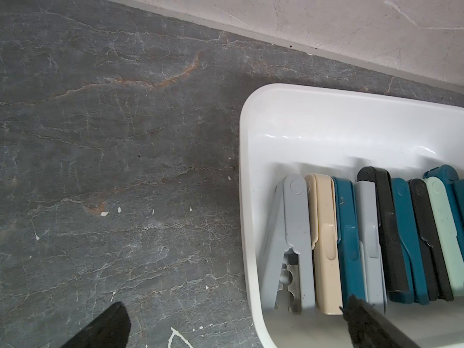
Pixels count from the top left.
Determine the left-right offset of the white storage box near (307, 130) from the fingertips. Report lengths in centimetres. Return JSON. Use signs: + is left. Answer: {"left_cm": -9.0}
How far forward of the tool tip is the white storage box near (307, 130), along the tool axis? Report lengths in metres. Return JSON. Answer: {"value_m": 0.236}
